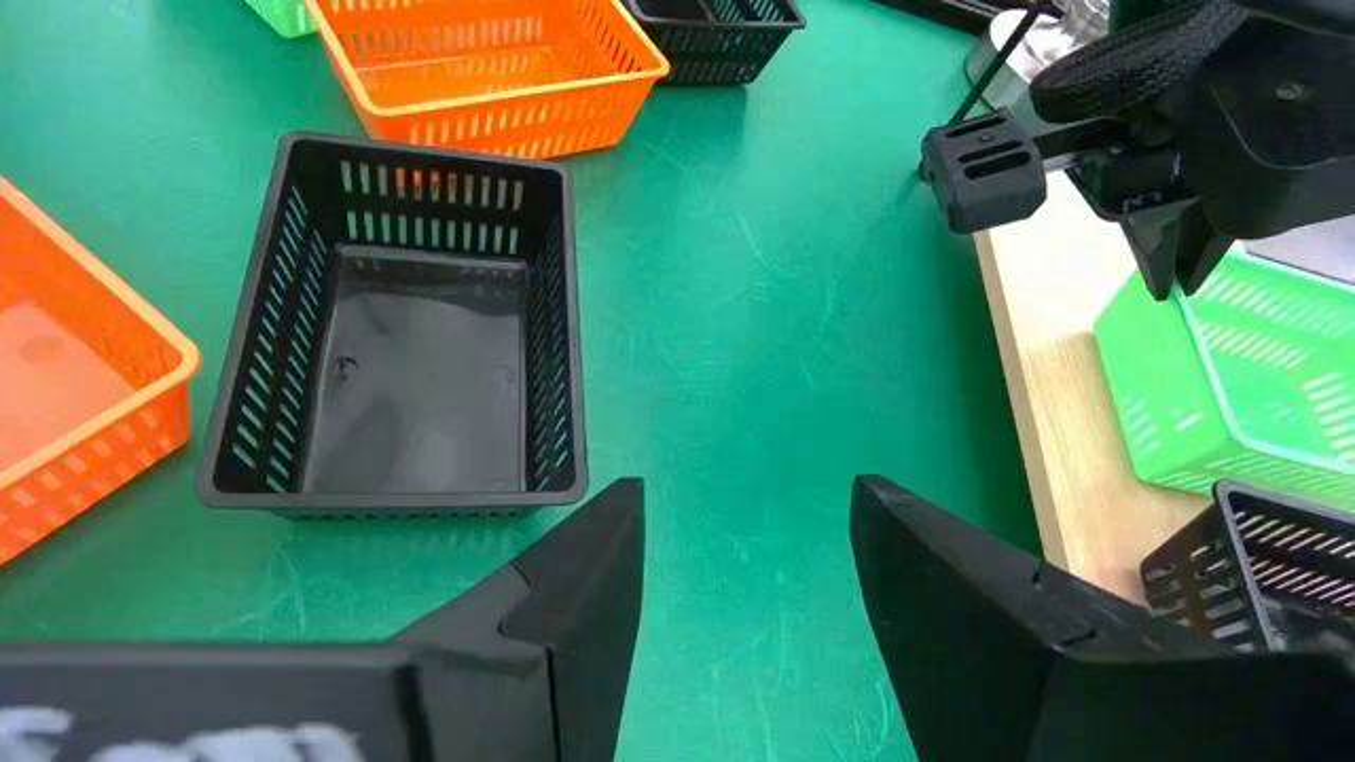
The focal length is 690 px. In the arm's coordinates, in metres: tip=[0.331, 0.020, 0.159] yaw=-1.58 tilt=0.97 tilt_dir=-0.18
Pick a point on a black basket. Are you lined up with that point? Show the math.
Black basket: at (403, 329)
Where the gripper would land, going straight down: (595, 688)
Error right in the picture: about -0.092 m
Error up in the picture: about 0.136 m
Picture right, in the arm's axes = (cos(yaw), sin(yaw)) = (cos(-1.58), sin(-1.58)) = (-0.009, -1.000)
Picture up, in the arm's axes = (-sin(yaw), cos(yaw)) = (1.000, -0.009)
Move = error right * picture right + error up * picture up = -0.092 * (-0.009, -1.000) + 0.136 * (1.000, -0.009) = (0.137, 0.091) m
New position = tip + move = (0.331, 0.020) + (0.137, 0.091) = (0.468, 0.111) m
Length of the move = sqrt(0.137^2 + 0.091^2) = 0.164 m
Lined up (within 0.02 m)? 0.164 >= 0.02, so no
